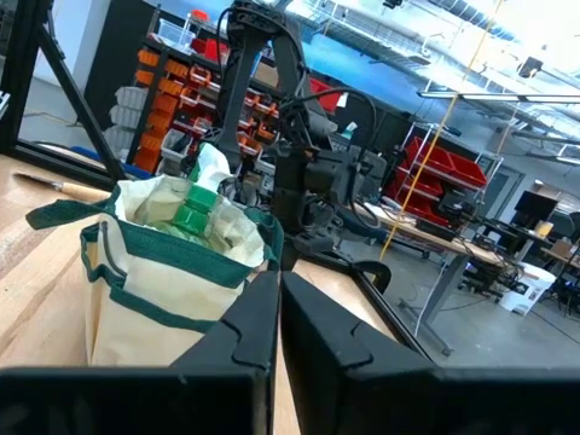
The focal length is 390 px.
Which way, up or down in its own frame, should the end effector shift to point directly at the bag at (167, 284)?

Down.

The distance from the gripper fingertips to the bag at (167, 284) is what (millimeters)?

Approx. 145 millimeters.

